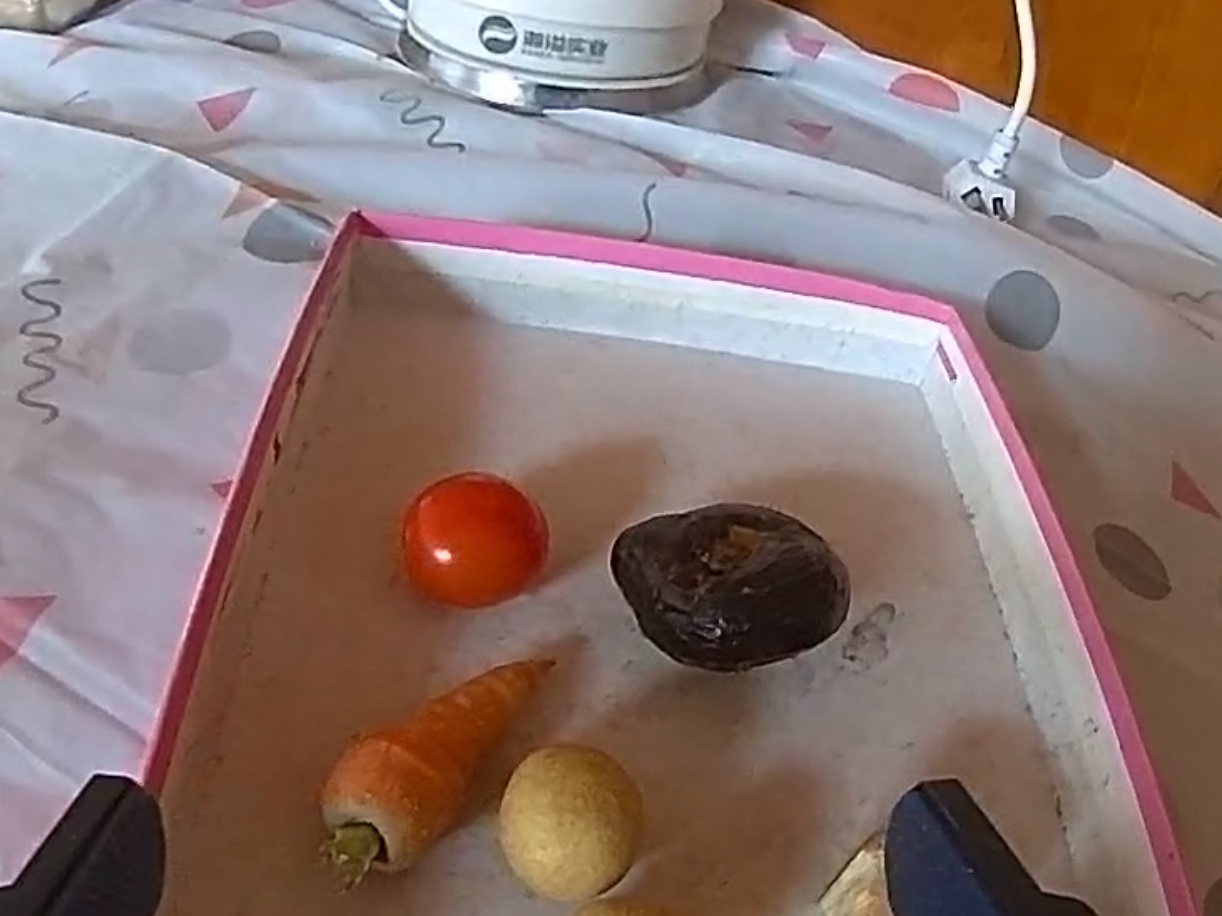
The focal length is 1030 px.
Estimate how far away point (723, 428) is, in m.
0.278
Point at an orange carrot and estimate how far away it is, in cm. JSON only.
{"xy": [395, 788], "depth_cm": 16.6}
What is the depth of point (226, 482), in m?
0.243
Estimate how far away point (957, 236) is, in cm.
34.3
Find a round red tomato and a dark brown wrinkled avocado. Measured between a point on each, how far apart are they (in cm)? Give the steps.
Round red tomato: at (468, 532), depth ≈ 20.8 cm
Dark brown wrinkled avocado: at (729, 585), depth ≈ 19.7 cm
Gap in the image plane ≈ 5.2 cm
Depth gap = 20.8 − 19.7 = 1.1 cm
Distance = √(gap in the image plane² + depth gap²) = √(5.2² + 1.1²) = 5.3 cm
